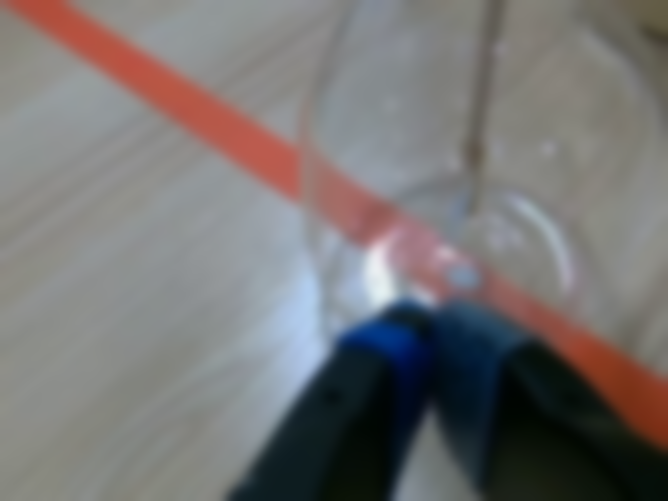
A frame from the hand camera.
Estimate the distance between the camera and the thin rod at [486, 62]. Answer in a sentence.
It's about 4.8 inches away.
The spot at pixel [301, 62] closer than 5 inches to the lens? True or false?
false
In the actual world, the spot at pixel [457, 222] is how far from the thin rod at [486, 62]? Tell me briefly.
Close to 1.4 inches.
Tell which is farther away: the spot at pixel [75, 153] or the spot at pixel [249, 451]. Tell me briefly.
The spot at pixel [75, 153].
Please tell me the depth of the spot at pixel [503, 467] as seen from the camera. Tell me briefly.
About 4.4 inches from the camera.
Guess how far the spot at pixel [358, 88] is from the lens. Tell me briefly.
Roughly 5.6 inches.
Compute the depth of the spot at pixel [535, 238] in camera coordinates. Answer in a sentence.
That's 6.0 inches.
